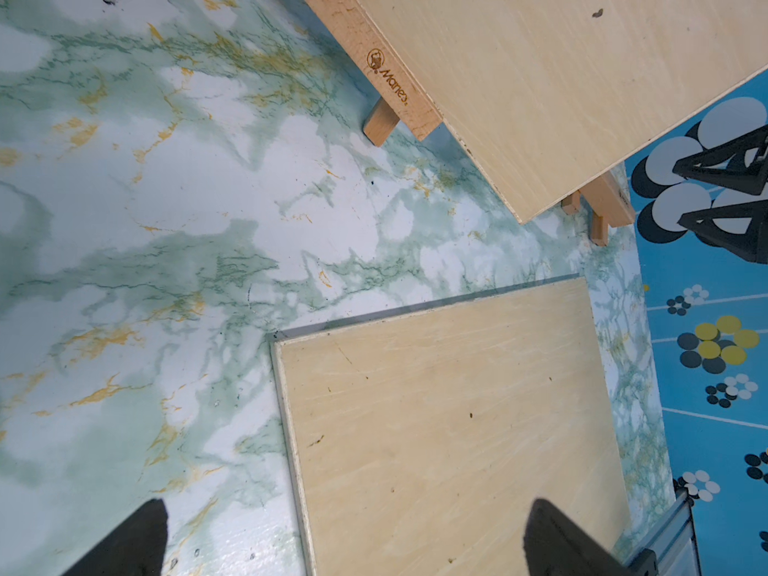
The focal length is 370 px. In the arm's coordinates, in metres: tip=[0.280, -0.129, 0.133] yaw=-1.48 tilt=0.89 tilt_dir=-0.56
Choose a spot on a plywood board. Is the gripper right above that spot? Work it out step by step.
Plywood board: pixel (448, 409)
Spot straight below the gripper: (198, 456)
Error right in the image ≈ 0.192 m
Error up in the image ≈ 0.018 m
Image right, in the arm's axes = (cos(yaw), sin(yaw)) = (cos(-1.48), sin(-1.48)) = (0.091, -0.996)
Image up, in the arm's axes = (-sin(yaw), cos(yaw)) = (0.996, 0.091)
Move = error right × image right + error up × image up = 0.192 × (0.091, -0.996) + 0.018 × (0.996, 0.091) = (0.035, -0.190) m
Goal = tip + move = (0.280, -0.129) + (0.035, -0.190) = (0.315, -0.319) m
Length of the move = √(0.035² + (-0.190)²) = 0.193 m
Lined up (within 0.02 m)? 0.193 ≥ 0.02, so no
